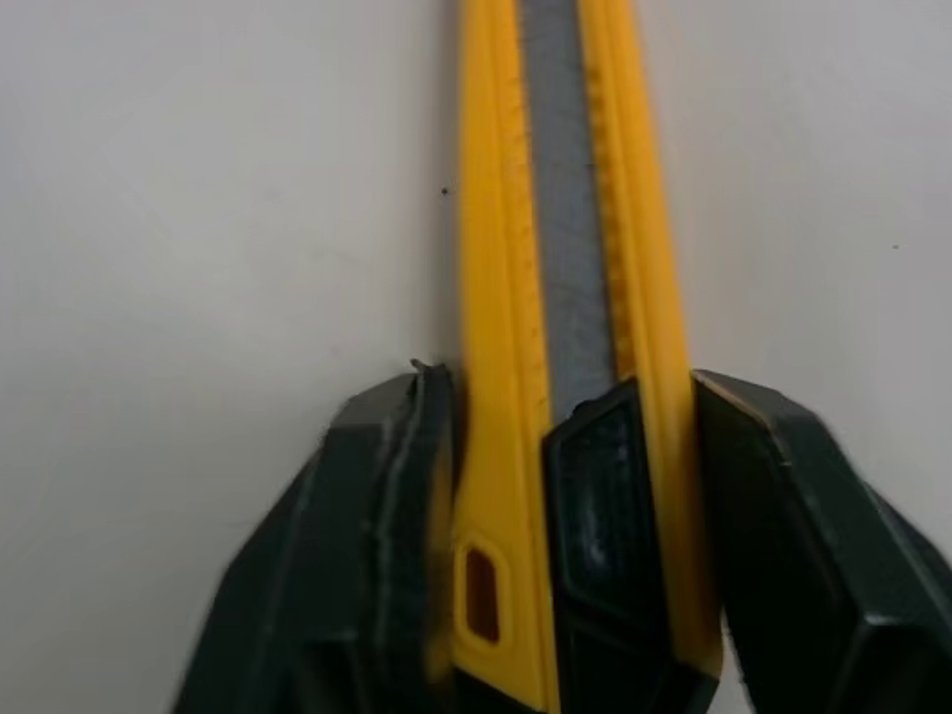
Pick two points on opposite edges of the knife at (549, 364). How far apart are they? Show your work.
Actual span: about 3.1 cm
Opposite edges: (464, 364), (687, 364)
Span in the image = 687 - 464 = 223 px
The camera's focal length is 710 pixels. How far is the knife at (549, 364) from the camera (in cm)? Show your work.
Depth = focal length * actual span / span in the image = 710 * 3.1 / 223 = 9.9 cm
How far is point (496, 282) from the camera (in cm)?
10.2
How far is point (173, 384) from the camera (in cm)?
10.2
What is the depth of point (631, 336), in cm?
9.7
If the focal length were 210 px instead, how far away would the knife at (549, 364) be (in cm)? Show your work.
Depth = focal length * actual span / span in the image = 210 * 3.1 / 223 = 2.9 cm
